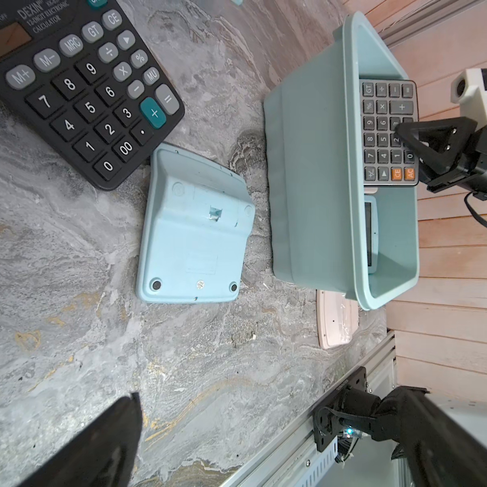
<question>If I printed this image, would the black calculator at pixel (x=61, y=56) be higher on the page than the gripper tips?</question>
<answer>yes</answer>
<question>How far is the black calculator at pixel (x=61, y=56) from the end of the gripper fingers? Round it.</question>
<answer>25 centimetres</answer>
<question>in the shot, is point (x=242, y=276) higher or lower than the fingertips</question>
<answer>higher</answer>
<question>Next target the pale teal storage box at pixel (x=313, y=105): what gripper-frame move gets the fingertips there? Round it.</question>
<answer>5 centimetres to the right, then 8 centimetres up, then 28 centimetres forward</answer>
